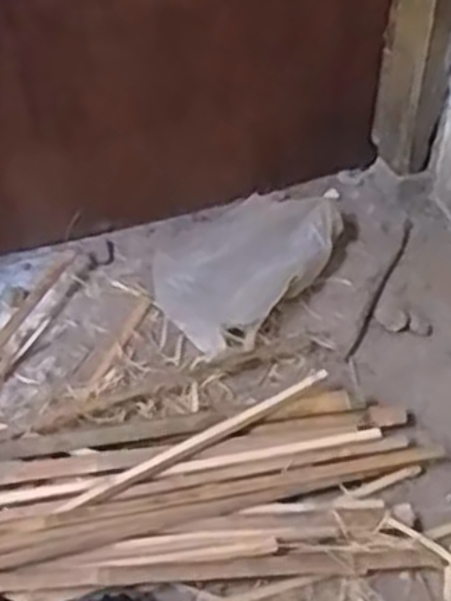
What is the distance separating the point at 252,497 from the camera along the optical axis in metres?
1.154

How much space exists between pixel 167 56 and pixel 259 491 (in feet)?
2.116

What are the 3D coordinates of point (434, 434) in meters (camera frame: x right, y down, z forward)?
(0.278, 0.178, 1.241)

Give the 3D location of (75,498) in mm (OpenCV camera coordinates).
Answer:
(-183, 242, 1153)

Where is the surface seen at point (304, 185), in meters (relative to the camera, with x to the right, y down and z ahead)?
(0.138, -0.202, 1.625)

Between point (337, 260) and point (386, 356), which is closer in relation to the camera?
point (386, 356)

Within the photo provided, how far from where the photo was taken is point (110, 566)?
1098 mm

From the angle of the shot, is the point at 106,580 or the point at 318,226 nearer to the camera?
the point at 106,580

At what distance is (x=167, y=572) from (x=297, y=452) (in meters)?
0.221

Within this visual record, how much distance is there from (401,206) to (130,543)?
2.489 feet

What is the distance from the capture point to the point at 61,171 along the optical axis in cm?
143.1

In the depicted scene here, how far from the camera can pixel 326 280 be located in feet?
4.787

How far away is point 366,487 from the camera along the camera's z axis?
1172 mm

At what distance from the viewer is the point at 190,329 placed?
51.60 inches

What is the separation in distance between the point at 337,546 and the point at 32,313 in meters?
0.569

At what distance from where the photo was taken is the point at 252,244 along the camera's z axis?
1439 millimetres

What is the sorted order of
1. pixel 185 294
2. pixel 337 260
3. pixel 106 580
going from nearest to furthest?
pixel 106 580 < pixel 185 294 < pixel 337 260

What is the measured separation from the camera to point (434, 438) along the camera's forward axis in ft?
4.015

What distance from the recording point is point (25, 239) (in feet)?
4.847

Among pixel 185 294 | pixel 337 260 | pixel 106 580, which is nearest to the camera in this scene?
pixel 106 580

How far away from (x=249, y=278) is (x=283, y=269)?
53 mm

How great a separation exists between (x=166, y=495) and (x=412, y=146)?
0.716 metres
